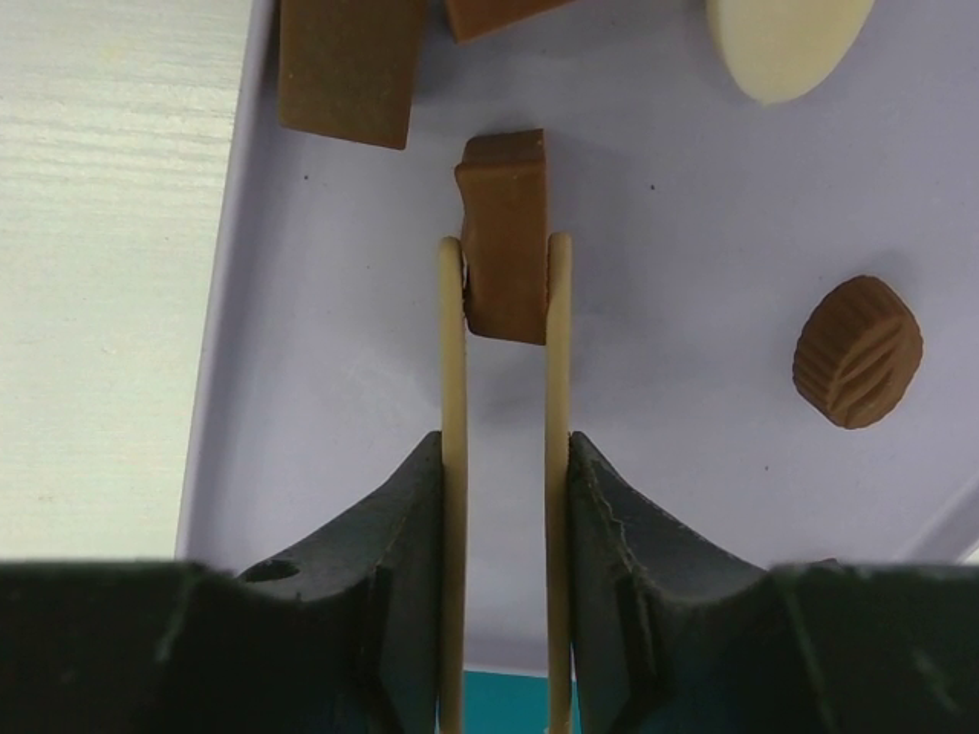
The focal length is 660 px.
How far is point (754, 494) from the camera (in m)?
0.191
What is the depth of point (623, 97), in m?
0.123
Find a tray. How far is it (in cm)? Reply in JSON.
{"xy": [956, 175], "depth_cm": 13.9}
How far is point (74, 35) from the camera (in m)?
0.108
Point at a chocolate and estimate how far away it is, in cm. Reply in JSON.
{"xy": [857, 360], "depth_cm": 14.9}
